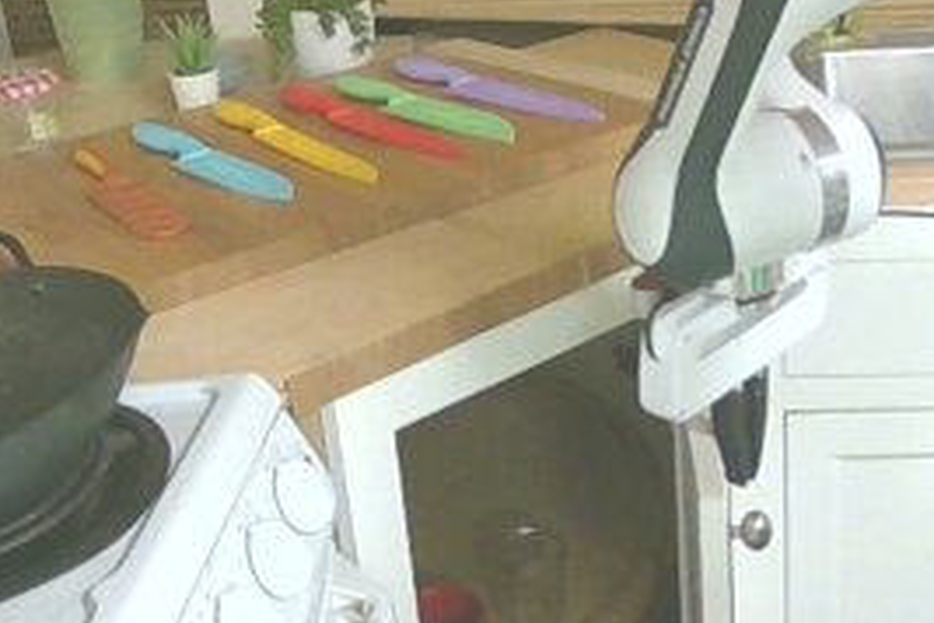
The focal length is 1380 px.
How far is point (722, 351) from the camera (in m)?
1.004
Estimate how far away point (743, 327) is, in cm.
102.2
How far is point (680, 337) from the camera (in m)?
0.965
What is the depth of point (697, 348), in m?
0.986
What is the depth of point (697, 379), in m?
0.989
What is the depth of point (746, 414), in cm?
105.7
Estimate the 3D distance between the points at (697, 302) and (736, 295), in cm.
3.4
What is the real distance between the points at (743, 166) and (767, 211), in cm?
3.2
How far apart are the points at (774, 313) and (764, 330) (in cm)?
1.7
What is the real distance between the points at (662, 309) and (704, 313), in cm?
3.3
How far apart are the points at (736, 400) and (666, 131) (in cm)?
28.8
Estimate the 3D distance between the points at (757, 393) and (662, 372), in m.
0.123
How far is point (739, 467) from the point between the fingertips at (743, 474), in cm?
1.7
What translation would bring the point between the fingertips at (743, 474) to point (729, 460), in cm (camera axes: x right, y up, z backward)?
-1.2, 1.3, 0.9
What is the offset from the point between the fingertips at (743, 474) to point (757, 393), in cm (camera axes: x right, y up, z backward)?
0.7, 6.7, 2.8
